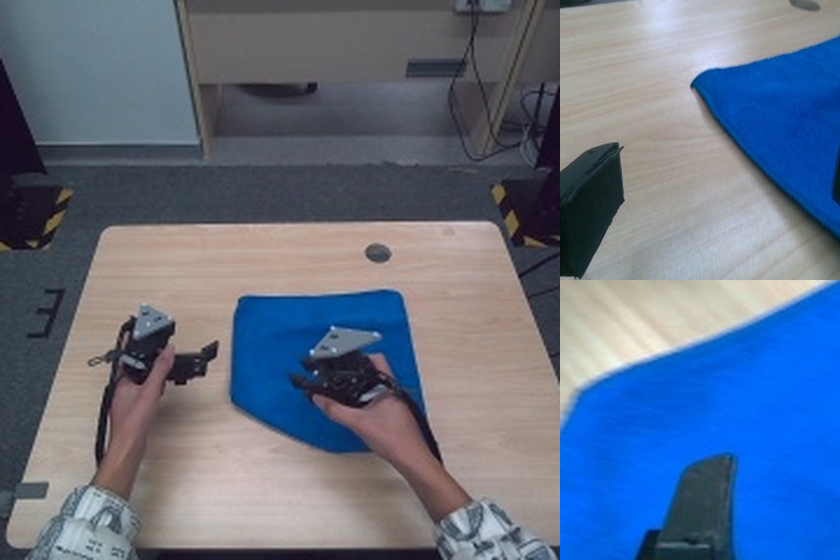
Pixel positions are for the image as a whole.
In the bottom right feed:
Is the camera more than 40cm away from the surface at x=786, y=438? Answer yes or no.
No
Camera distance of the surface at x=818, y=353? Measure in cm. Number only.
22.5
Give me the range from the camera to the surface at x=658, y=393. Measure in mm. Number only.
221
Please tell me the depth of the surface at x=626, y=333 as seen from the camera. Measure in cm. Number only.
24.6
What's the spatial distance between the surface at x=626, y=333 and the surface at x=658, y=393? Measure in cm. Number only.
4.0
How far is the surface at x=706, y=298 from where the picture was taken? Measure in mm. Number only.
258
